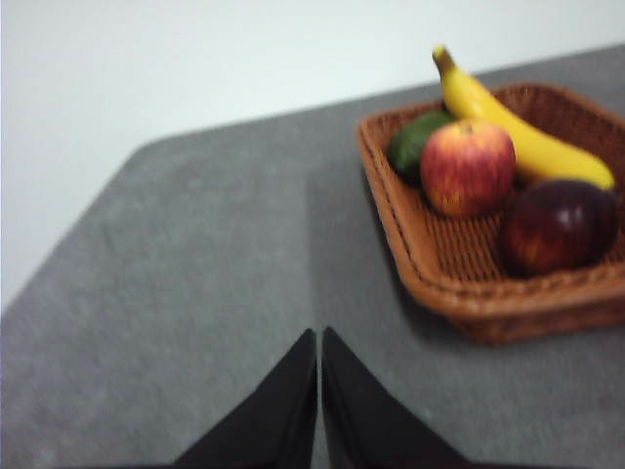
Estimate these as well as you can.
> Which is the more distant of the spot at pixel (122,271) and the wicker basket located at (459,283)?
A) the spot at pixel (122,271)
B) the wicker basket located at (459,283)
A
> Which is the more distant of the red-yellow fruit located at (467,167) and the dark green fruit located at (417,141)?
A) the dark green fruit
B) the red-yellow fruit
A
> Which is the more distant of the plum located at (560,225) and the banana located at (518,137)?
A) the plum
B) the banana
B
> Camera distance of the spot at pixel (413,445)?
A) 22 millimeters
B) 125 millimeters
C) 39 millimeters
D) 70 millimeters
D
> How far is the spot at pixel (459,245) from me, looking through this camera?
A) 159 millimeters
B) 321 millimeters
B
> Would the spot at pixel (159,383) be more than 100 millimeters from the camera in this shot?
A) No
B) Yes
B
